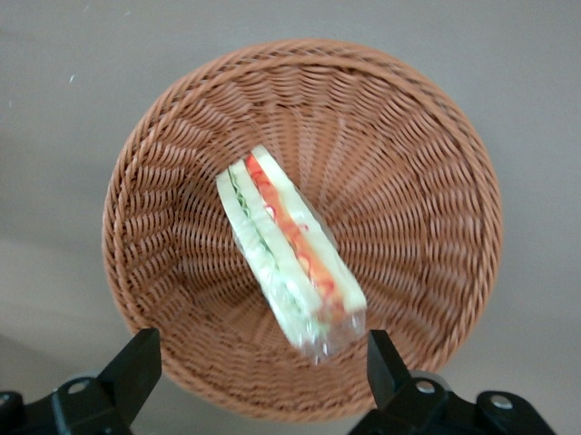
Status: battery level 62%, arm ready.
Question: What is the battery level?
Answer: It is 62%.

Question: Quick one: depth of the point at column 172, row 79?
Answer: around 28.3 cm

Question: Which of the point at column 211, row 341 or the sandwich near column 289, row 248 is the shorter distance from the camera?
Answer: the sandwich near column 289, row 248

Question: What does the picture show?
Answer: A wrapped sandwich lies in a round woven basket on a grey surface, with black gripper jaws at the bottom edge.

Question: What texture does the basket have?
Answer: Woven

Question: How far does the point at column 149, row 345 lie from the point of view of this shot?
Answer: around 13.7 cm

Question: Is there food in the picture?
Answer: Yes, there is some food in the picture.

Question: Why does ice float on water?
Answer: Ice floats because it is less dense than liquid water.

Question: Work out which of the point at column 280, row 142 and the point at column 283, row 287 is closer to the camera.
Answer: the point at column 283, row 287

